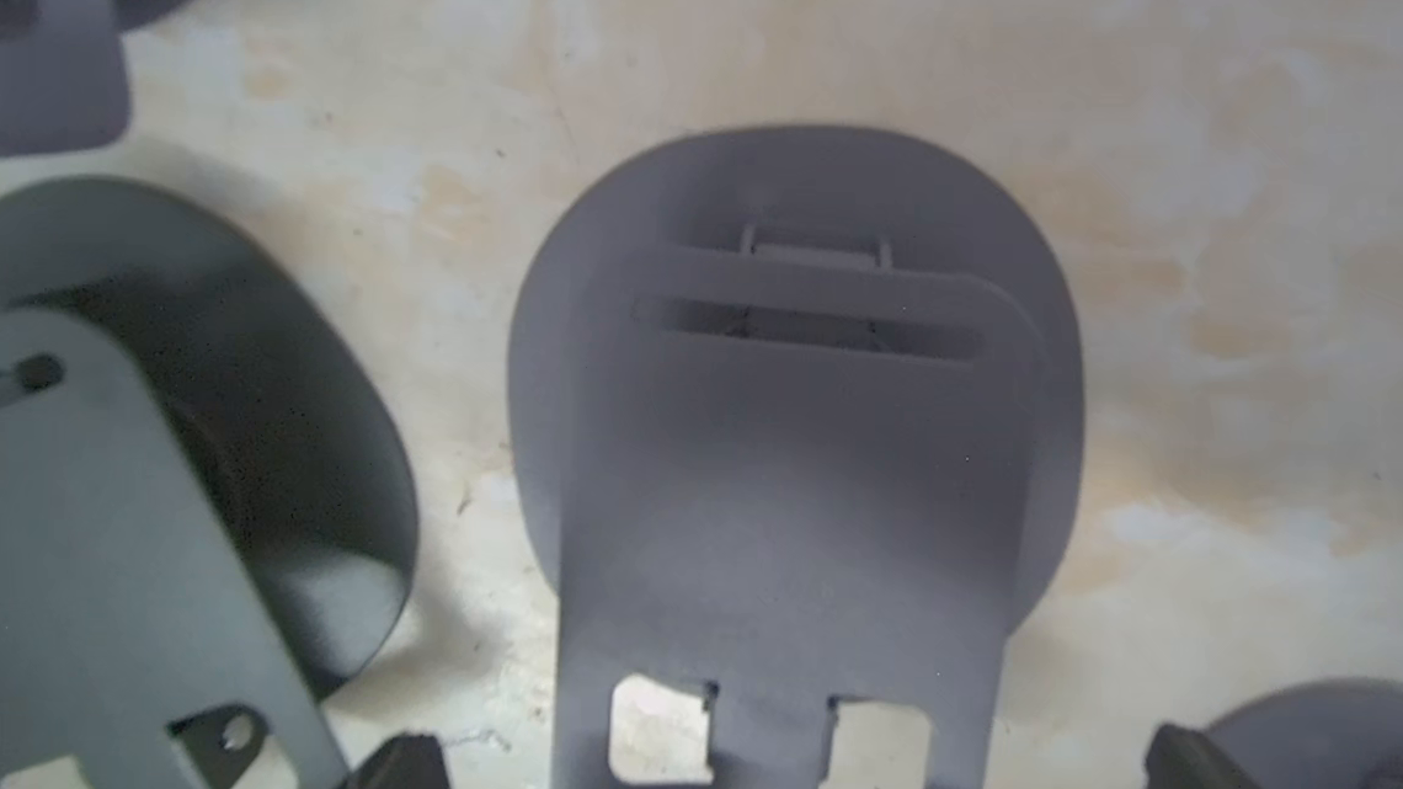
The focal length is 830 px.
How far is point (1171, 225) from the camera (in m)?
0.113
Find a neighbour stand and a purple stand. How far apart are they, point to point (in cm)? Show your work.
Neighbour stand: pixel (57, 585), depth ≈ 10.8 cm
Purple stand: pixel (783, 454), depth ≈ 10.4 cm
Gap in the image plane ≈ 9.6 cm
Depth gap = 10.8 - 10.4 = 0.4 cm
Straight-line distance = √(gap in the image plane² + depth gap²) = √(9.6² + 0.4²) = 9.6 cm
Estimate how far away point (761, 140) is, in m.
0.112
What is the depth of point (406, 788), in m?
0.084
